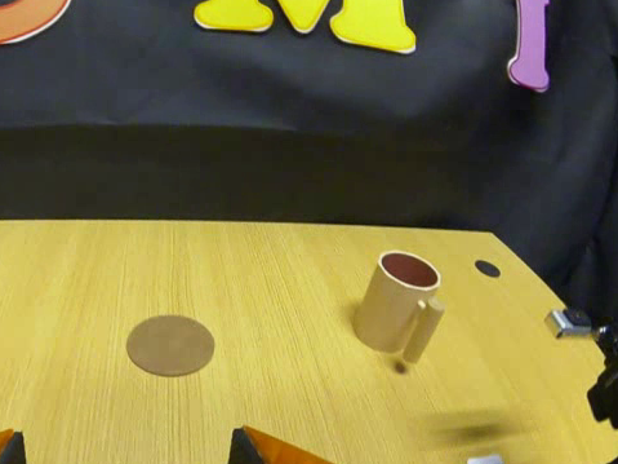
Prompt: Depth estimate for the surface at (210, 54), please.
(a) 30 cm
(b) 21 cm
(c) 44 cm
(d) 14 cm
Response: (c)

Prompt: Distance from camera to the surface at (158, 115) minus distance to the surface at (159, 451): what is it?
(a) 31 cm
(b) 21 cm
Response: (b)

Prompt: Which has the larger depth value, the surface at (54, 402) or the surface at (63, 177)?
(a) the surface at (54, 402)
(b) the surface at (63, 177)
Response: (b)

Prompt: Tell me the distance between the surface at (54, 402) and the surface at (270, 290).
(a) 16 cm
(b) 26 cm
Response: (b)

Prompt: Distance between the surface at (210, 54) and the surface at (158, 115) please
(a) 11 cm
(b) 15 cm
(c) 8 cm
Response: (a)

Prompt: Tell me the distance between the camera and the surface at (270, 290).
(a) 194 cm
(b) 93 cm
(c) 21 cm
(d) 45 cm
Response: (d)

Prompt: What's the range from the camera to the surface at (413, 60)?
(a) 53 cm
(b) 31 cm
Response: (a)

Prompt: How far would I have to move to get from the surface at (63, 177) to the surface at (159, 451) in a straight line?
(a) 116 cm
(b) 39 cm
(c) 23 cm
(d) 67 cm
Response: (b)

